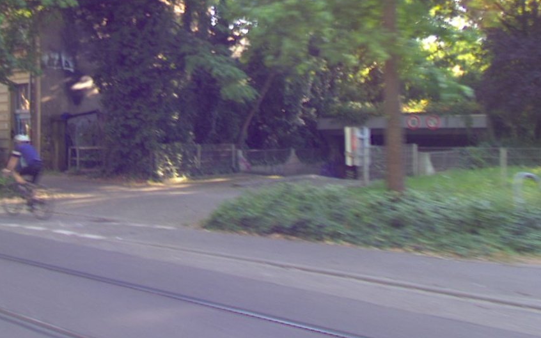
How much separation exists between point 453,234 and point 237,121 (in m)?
16.6

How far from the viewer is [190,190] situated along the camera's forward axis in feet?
62.0

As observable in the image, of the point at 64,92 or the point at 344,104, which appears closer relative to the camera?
the point at 64,92

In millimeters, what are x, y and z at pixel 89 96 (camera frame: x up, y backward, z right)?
(3003, -26460, -7760)

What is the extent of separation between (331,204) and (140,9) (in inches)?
454

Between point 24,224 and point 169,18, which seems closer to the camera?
point 24,224

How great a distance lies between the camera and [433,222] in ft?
32.8

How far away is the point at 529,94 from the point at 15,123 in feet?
65.0

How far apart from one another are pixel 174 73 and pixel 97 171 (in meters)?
6.25

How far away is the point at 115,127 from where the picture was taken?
67.9 ft

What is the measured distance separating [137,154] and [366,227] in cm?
1244

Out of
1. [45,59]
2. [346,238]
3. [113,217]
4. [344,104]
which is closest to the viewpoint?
[346,238]

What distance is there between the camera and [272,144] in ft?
95.0

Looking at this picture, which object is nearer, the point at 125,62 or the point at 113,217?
the point at 113,217

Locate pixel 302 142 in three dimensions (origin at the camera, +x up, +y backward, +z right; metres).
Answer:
(1.22, -30.47, 1.38)

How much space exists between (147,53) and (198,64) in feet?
6.96

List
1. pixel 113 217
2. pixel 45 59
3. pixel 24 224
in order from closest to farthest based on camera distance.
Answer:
pixel 24 224, pixel 113 217, pixel 45 59

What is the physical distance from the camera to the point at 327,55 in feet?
35.4

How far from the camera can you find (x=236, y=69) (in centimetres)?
1849

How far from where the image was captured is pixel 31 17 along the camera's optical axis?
20.1 metres

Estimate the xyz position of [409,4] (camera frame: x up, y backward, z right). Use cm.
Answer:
(252, -1047, 211)

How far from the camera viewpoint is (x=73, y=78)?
25766mm

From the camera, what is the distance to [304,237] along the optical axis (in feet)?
33.4
